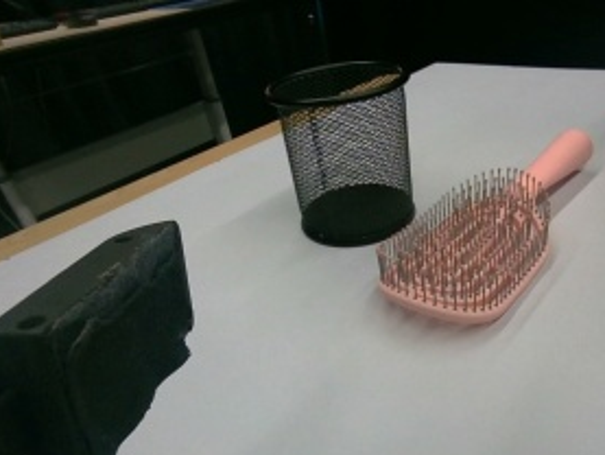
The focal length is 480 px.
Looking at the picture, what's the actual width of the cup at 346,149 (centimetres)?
7.5 cm
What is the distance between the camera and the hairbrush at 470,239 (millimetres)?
273 mm
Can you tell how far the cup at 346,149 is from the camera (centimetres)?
28.2 cm
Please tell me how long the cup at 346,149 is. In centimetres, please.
12.7 cm
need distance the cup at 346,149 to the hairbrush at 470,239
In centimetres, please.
9.0 cm
